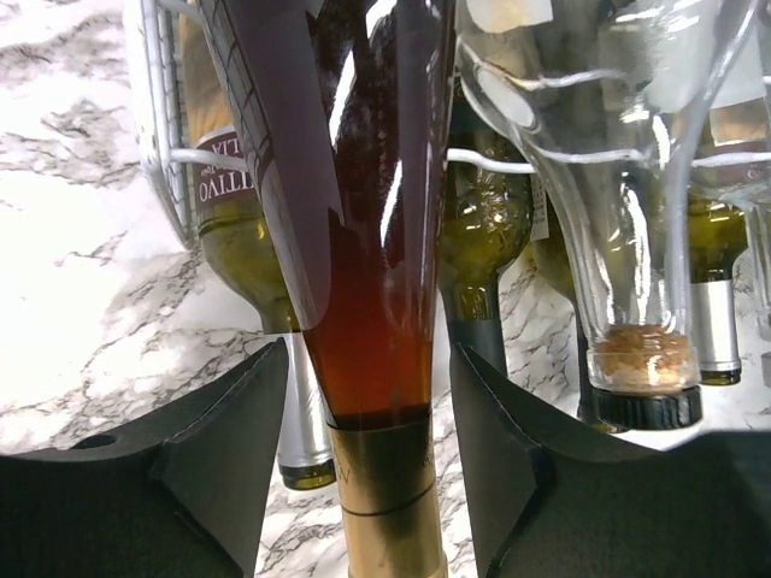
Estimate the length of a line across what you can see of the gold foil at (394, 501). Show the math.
True span ~ 2.7 cm
Edges: (342, 507), (437, 497)
Span in the image = sqrt((437 - 342)**2 + (507 - 497)**2) = 96 px
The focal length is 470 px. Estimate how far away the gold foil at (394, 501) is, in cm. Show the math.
Distance = focal length * true span / span in the image = 470 * 2.7 / 96 = 13.2 cm
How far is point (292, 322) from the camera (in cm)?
20.1
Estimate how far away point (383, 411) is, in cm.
12.2
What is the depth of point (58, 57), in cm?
22.7
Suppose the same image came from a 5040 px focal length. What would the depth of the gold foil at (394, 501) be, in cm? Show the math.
Distance = focal length * true span / span in the image = 5040 * 2.7 / 96 = 141.8 cm
